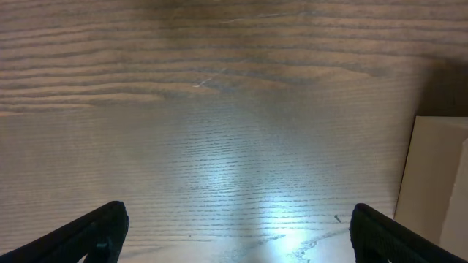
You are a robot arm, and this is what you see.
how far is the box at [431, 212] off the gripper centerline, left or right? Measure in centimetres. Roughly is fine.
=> right: 19
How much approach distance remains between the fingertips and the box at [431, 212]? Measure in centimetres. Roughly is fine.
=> 10
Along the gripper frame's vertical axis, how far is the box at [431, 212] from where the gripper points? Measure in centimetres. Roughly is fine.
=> down: 10
